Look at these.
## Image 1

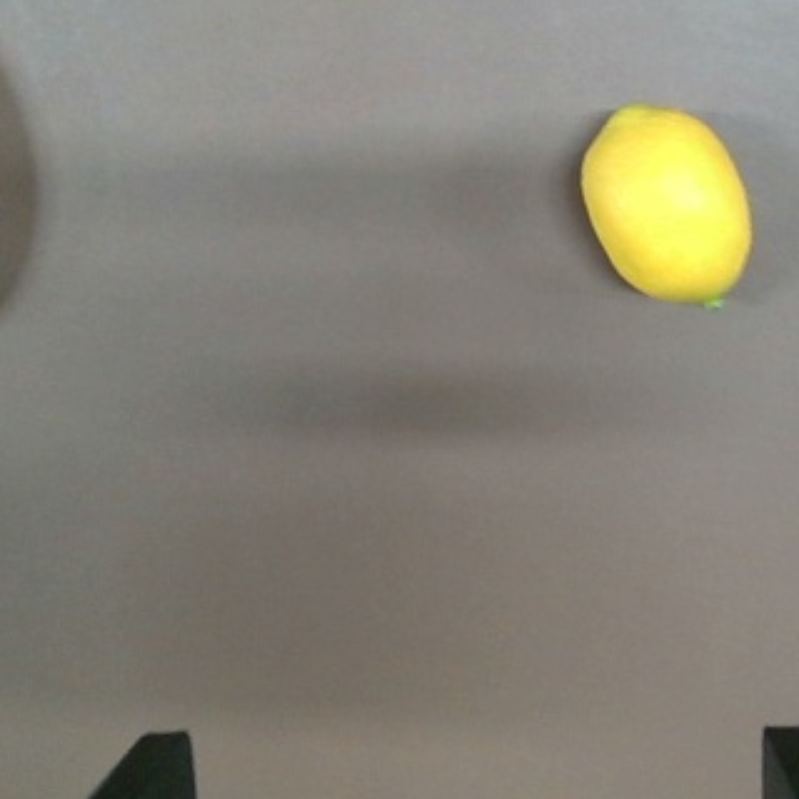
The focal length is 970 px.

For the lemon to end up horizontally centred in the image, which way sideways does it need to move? left
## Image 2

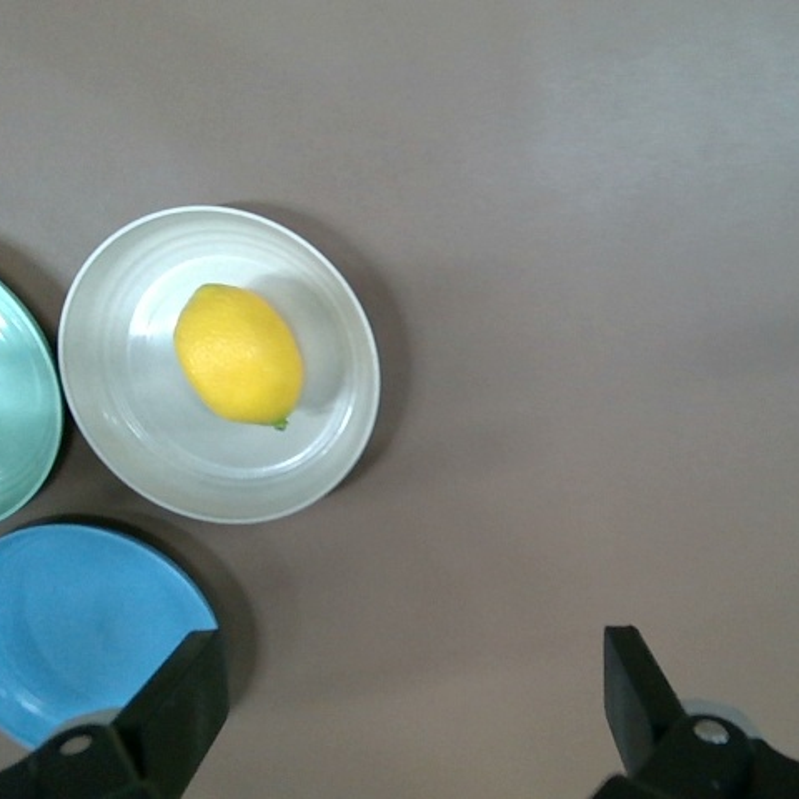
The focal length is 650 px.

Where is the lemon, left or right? left
